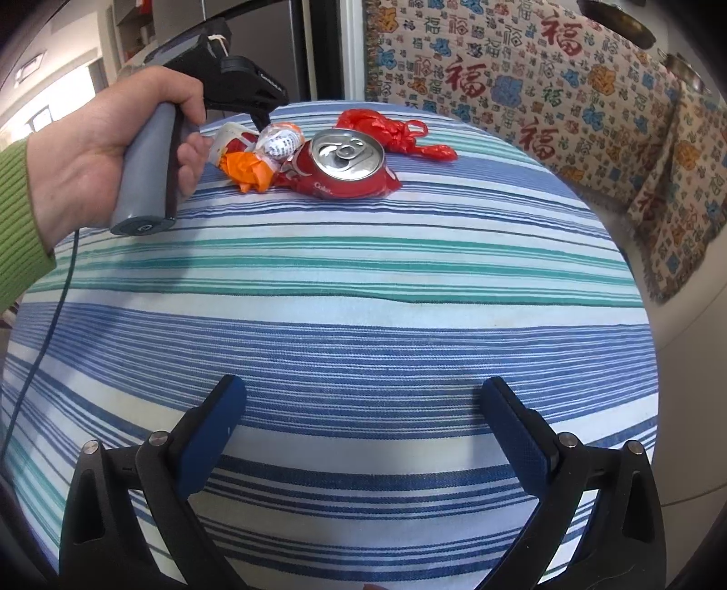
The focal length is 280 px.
Of the orange wrapper located at (248, 170) and the round table located at (364, 282), which has the smaller depth?
The round table
Which is at a greater distance from the camera, point (198, 219) or point (576, 351)?
Point (198, 219)
distance camera the crushed red can located at (346, 166)
Answer in cm.
16.9 cm
Point (524, 194) and point (135, 175): which of them is farther from the lens?
Point (524, 194)
Please tell me the depth of point (279, 140) as seen from the camera. Answer in cm.
20.0 cm
Report the depth value at point (305, 218). Answer in cm.
18.1 cm
